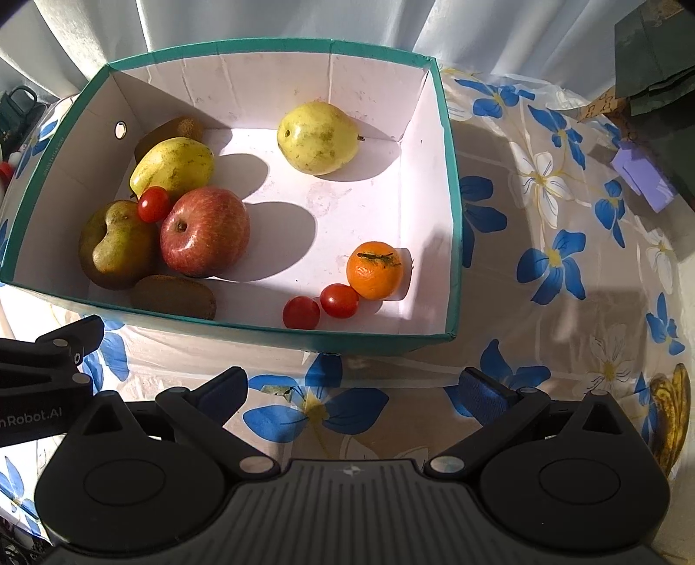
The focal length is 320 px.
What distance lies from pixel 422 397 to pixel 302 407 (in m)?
0.090

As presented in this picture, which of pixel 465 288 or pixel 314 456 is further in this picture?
pixel 465 288

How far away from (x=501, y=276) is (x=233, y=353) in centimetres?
23.4

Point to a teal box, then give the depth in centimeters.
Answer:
[450, 217], 16.1 centimeters

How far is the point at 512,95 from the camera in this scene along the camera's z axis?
1.115 feet

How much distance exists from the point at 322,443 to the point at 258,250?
0.157 m

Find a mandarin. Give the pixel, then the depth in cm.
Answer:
(374, 270), 21.8 cm

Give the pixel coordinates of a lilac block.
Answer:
[643,178]

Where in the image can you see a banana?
(671, 417)

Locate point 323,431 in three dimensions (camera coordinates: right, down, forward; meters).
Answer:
(-0.021, 0.102, 0.222)

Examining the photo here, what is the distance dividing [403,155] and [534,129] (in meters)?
0.207

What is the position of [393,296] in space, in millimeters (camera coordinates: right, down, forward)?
(32, 3, 247)

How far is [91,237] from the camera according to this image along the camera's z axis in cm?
18.2

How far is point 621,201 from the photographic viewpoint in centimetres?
32.2

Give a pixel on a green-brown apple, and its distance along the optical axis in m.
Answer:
[115, 246], 0.181 m

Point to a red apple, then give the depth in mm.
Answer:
[204, 233], 192 mm

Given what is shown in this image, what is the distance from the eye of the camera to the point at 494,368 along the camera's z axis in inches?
9.62

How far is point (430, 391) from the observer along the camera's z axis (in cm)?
23.5

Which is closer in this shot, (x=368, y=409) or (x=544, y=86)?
(x=368, y=409)

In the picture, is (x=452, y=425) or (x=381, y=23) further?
(x=381, y=23)

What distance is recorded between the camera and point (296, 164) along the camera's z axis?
0.243m

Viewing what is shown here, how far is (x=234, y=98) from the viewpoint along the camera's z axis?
24.0cm

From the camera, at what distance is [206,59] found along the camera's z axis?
191mm
